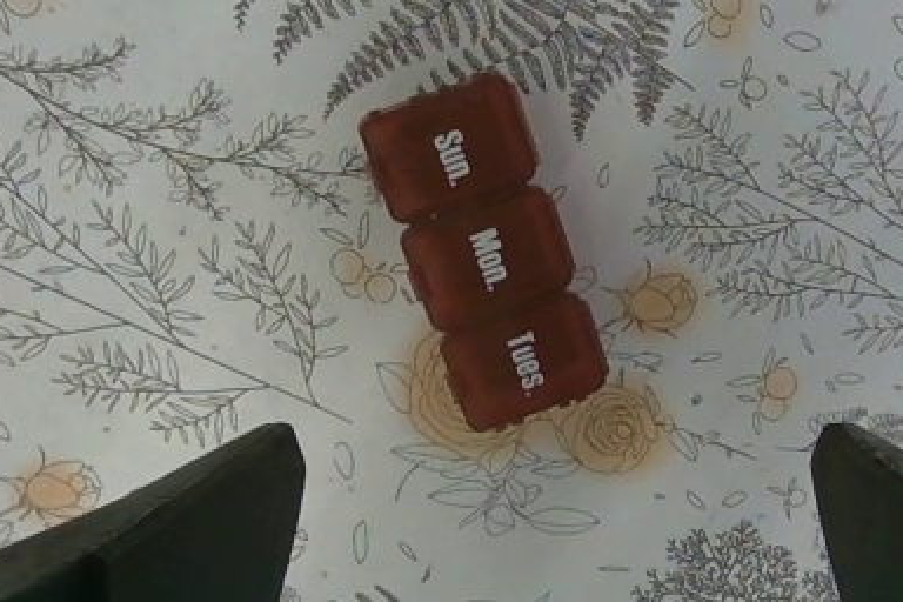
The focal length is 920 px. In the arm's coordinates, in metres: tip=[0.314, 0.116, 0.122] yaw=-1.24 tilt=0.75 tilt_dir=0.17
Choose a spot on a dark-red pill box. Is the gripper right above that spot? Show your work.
Dark-red pill box: pixel (485, 255)
Where the gripper would land: (503, 361)
Offset right in the picture: about -0.005 m
Offset up in the picture: about 0.027 m
Picture right, in the arm's axes = (cos(yaw), sin(yaw)) = (cos(-1.24), sin(-1.24)) = (0.325, -0.946)
Picture up, in the arm's axes = (-sin(yaw), cos(yaw)) = (0.946, 0.325)
Move = offset right * picture right + offset up * picture up = -0.005 * (0.325, -0.946) + 0.027 * (0.946, 0.325) = (0.024, 0.014) m
New position = tip + move = (0.314, 0.116) + (0.024, 0.014) = (0.338, 0.130) m
Distance to move = sqrt(0.024^2 + 0.014^2) = 0.028 m
Lined up (within 0.02 m)? 0.028 >= 0.02, so no
